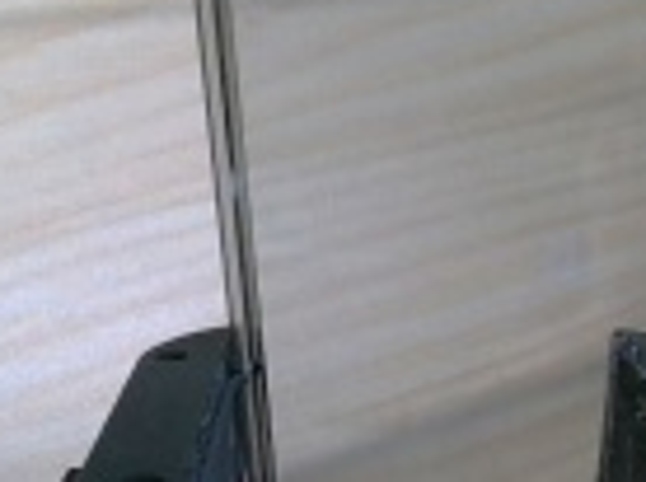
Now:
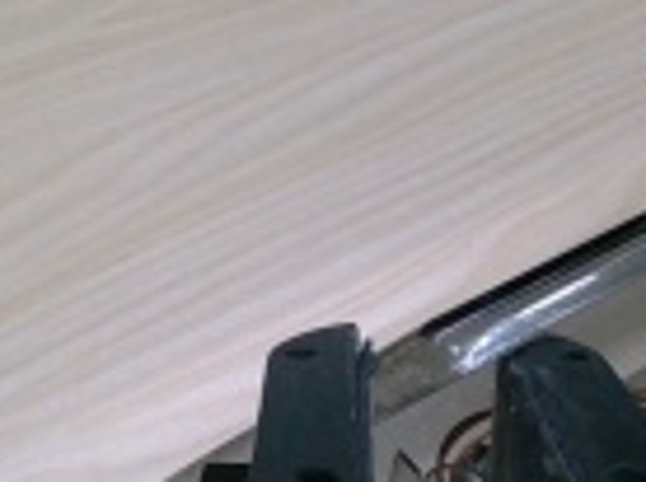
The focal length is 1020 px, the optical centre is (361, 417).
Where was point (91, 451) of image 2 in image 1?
out of view
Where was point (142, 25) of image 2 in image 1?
out of view
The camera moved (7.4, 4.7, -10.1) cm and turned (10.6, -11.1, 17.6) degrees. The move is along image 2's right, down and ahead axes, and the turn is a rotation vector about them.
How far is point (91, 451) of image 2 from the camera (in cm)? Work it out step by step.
In image 1: out of view, so can't triangulate
Depth by eye ~ 26.4 cm
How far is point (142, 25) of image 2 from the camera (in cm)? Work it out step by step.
In image 1: out of view, so can't triangulate
Depth by eye ~ 37.4 cm
